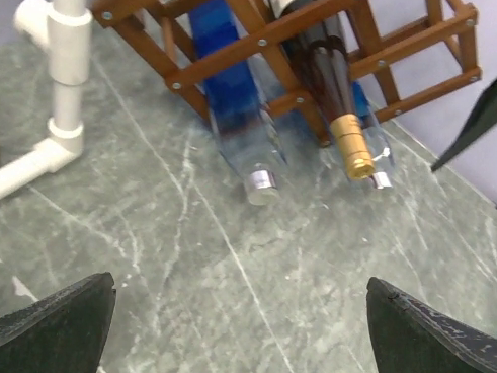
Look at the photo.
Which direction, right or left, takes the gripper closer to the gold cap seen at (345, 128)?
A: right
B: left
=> A
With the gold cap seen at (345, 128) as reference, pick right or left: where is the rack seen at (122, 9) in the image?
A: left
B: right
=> A
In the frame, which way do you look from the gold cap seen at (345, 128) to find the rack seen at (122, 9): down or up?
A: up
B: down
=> A
